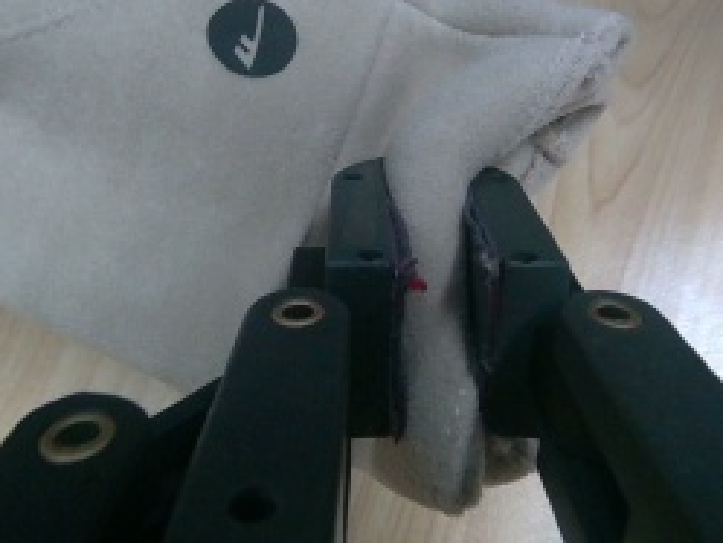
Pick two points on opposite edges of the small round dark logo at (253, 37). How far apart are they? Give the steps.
Actual size ~ 2.2 cm
Endpoints: (210, 37), (294, 37)
Size in the image = 294 - 210 = 84 px
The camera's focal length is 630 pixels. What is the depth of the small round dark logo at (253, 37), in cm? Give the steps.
Depth = focal length * actual size / size in the image = 630 * 2.2 / 84 = 16.5 cm
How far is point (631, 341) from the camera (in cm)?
6.8
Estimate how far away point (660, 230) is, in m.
0.176
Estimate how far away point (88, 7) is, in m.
0.165
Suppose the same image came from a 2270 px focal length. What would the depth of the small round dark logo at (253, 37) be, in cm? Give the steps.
Depth = focal length * actual size / size in the image = 2270 * 2.2 / 84 = 59.5 cm
